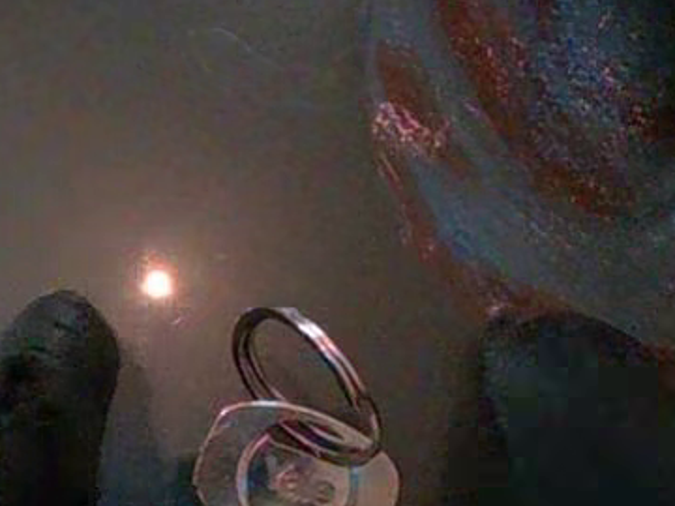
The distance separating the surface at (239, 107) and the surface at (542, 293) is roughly 5.8 centimeters.
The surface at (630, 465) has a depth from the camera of 7.5 centimeters.
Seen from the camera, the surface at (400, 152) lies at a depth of 12.7 centimeters.
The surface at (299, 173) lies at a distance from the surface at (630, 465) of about 6.9 centimeters.
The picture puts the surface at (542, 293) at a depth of 12.3 centimeters.
